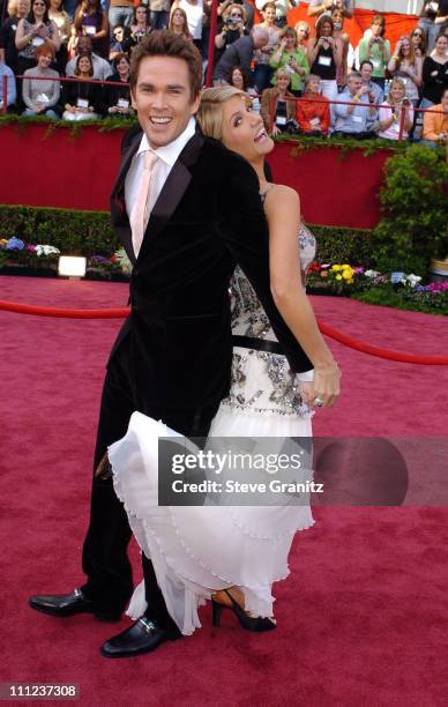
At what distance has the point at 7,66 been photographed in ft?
39.4

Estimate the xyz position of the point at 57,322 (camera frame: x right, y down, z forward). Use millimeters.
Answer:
(-1569, -288, 8312)

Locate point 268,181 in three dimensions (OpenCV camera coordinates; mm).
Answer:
(143, -550, 2836)

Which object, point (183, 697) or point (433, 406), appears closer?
point (183, 697)

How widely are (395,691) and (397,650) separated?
0.27 meters

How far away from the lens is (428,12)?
1415 cm

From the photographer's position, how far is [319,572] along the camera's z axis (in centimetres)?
365

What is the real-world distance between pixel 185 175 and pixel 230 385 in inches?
26.9

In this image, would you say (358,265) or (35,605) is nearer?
(35,605)

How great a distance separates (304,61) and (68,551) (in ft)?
33.4

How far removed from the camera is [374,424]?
5.90m

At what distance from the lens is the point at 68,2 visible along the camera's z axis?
42.0ft

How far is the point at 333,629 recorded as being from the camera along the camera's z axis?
10.5ft

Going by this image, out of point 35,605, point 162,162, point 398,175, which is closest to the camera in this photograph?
point 162,162

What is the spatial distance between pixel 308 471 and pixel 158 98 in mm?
1276

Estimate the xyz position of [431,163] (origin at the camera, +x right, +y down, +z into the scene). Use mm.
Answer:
(2698, -2472, 11508)

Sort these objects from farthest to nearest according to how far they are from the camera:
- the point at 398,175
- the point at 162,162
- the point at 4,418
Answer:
the point at 398,175 > the point at 4,418 > the point at 162,162

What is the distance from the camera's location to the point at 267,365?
9.02 feet

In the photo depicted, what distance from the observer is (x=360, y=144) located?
12.0 m

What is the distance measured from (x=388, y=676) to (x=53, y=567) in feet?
4.51

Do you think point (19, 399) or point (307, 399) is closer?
point (307, 399)

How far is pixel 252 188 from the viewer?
2451mm

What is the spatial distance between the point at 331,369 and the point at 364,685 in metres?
1.07
